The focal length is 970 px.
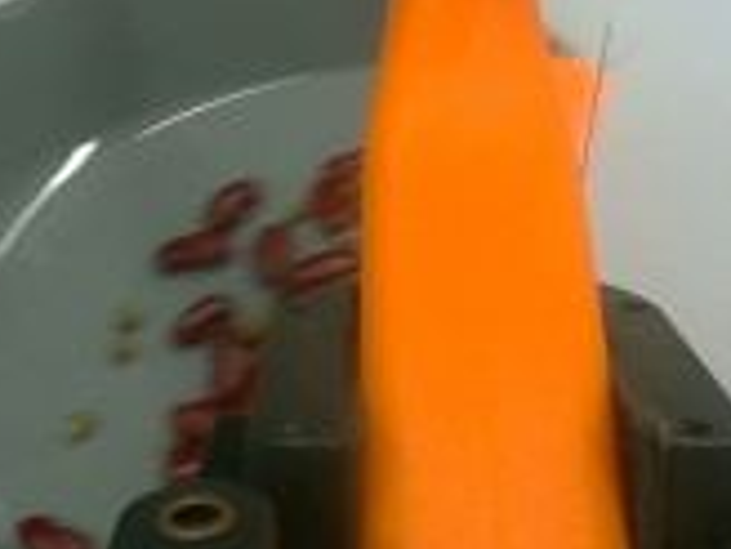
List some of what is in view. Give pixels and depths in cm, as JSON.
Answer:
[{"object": "orange handle", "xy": [492, 328], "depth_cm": 8.9}]

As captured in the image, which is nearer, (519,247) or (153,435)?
(519,247)

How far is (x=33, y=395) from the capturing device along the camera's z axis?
0.213 meters

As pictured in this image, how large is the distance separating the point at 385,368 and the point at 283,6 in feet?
0.632

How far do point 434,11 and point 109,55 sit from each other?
0.156 metres

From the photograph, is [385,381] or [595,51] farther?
[595,51]

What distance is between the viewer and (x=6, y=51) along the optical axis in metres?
0.243

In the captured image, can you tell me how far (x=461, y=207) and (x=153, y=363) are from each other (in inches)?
5.17

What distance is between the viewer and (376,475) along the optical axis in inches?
3.25

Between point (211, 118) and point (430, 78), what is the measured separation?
0.154 m

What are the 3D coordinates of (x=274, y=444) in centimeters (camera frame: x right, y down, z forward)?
(-0.7, 1.4, 7.7)

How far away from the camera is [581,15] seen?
26.0 centimetres

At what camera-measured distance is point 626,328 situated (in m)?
0.096

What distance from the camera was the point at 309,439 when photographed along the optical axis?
7.7 centimetres

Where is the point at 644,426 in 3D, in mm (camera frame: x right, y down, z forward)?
(23, 12, 78)

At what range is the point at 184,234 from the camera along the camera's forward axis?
0.235m

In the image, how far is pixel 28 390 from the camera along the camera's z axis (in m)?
0.214

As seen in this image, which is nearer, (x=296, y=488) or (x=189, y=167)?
(x=296, y=488)
